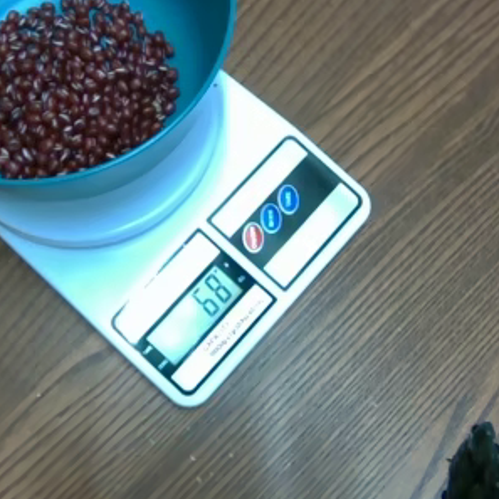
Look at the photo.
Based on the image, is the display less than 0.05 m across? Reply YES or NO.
YES.

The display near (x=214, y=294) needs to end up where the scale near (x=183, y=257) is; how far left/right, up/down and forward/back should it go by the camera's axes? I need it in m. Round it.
Left 0.02 m; up 0.02 m; forward 0.00 m.

